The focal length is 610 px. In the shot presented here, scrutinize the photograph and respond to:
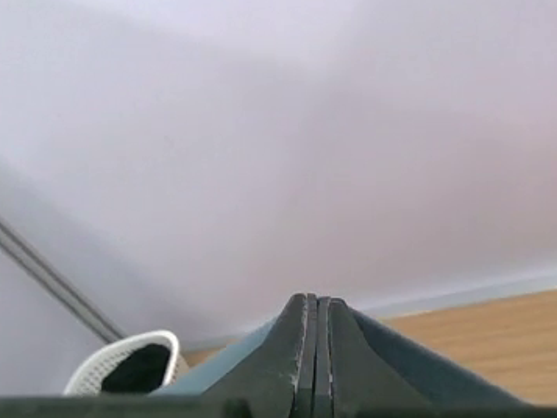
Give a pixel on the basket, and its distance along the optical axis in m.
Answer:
(113, 359), 1.077 m

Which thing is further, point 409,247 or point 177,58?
point 409,247

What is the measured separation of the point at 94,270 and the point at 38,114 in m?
0.316

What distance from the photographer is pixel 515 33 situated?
62.2 cm

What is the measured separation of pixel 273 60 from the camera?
2.348 ft

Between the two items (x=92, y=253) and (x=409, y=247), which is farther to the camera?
(x=92, y=253)

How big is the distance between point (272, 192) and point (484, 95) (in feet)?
1.036

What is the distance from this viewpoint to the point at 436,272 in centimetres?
88.4

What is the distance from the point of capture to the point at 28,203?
3.259ft

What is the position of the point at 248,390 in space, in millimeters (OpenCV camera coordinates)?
(-4, 25, 85)

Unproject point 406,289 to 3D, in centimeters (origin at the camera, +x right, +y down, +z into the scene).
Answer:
(19.7, 12.4, 92.5)

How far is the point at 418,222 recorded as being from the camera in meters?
0.828

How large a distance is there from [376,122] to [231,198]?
0.252 meters

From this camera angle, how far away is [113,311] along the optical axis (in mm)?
1151

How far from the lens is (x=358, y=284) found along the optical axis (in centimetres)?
94.3

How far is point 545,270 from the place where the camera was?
2.723 ft

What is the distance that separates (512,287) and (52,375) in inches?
30.69

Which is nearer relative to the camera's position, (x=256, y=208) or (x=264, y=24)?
(x=264, y=24)
